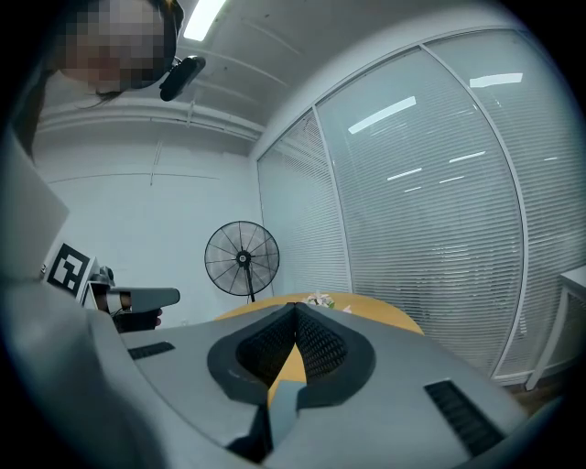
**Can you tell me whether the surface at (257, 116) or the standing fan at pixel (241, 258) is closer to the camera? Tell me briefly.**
The standing fan at pixel (241, 258).

